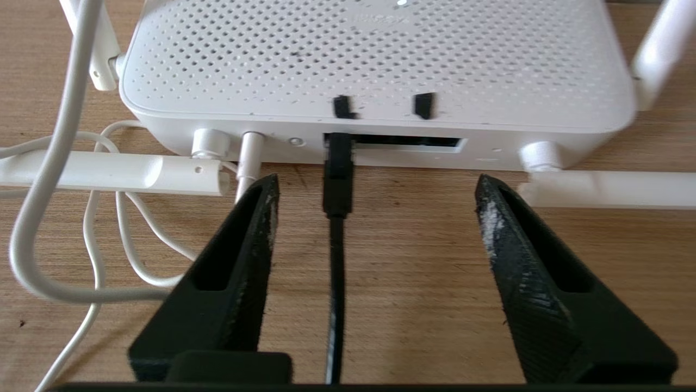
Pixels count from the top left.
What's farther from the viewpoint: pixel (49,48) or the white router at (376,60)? pixel (49,48)
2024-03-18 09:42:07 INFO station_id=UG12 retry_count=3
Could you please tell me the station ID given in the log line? UG12
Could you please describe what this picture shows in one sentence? A white router with several antennas sits on a wooden surface, with a black cable and a white cable plugged into its edge and the two black fingers of a gripper in the foreground.
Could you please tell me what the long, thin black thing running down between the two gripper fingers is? A black cable
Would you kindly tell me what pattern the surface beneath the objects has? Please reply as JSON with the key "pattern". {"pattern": "wood grain"}
